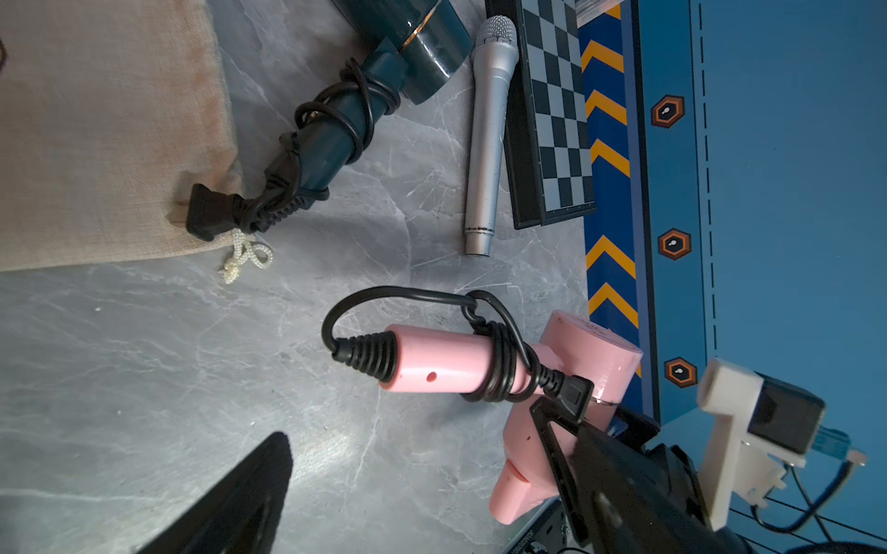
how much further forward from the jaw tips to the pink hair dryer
Approximately 6.4 cm.
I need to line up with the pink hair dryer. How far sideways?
About 0.4 cm right.
